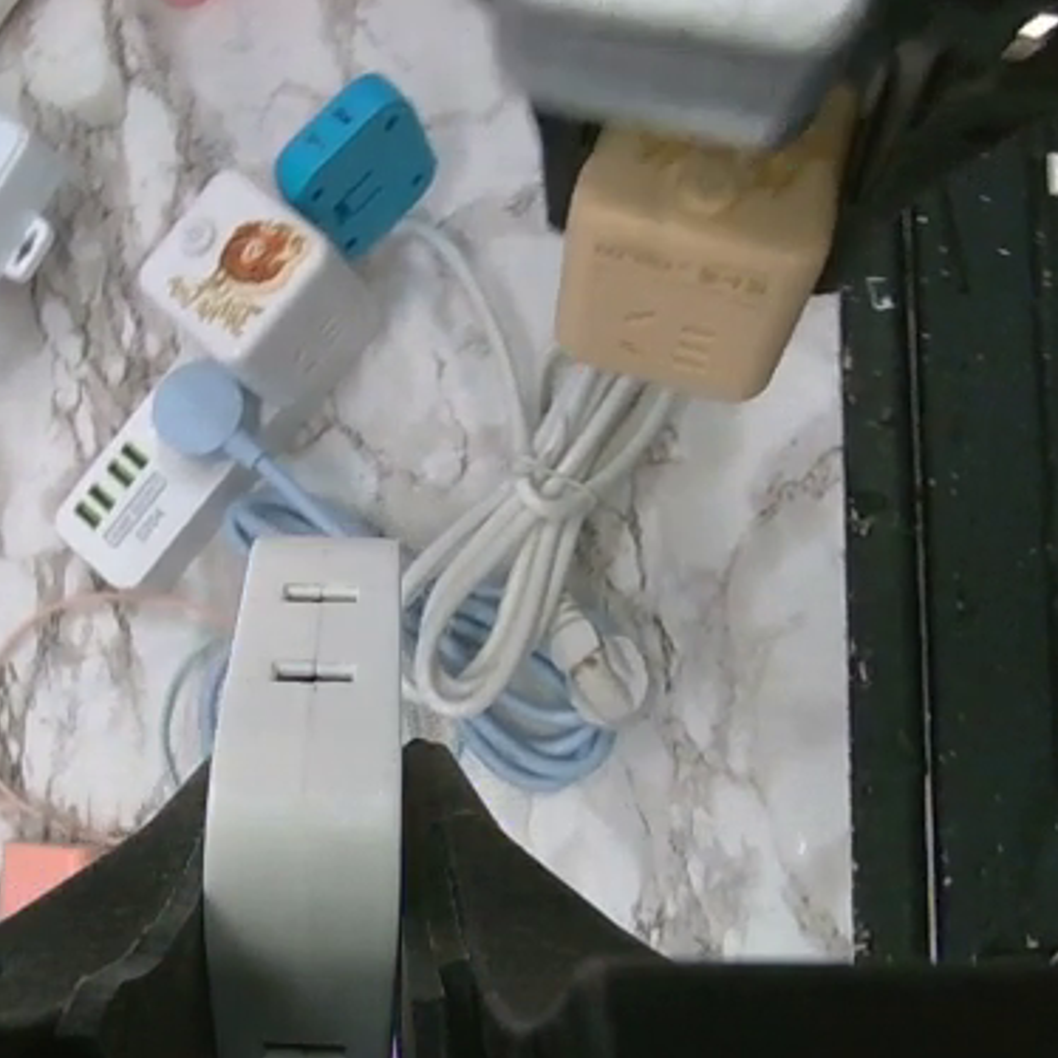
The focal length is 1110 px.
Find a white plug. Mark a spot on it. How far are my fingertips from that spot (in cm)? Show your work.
Where the fingertips would meet: pixel (339, 770), depth: about 14.9 cm
White plug: pixel (244, 275), depth: about 38.2 cm
Ahead = object depth - fingertip depth = 38.2 - 14.9 = 23.3 cm
Right of the fingertips: about -4.3 cm
Down from the fingertips: about -14.1 cm
Distance = sqrt(ahead^2 + right^2 + down^2) = sqrt(23.3^2 + (-4.3)^2 + (-14.1)^2) = 27.6 cm
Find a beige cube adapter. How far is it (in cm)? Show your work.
Location: (697, 250)
Edges: (571, 206), (827, 254)
Size in the image = sqrt((827 - 571)^2 + (254 - 206)^2) = 260 px
Actual size: about 5.6 cm
Distance from the camera = focal length * actual size / size in the image = 1110 * 5.6 / 260 = 23.9 cm
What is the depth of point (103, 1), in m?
0.51
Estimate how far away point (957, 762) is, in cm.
41.0
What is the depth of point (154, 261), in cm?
39.4
